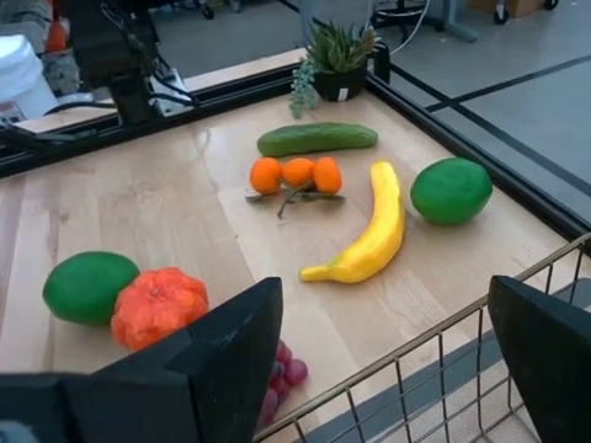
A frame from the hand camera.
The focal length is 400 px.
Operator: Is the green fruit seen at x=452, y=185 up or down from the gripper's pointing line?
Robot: down
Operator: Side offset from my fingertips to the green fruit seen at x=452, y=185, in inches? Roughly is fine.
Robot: right: 4 in
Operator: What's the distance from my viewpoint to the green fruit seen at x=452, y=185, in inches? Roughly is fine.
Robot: about 16 in
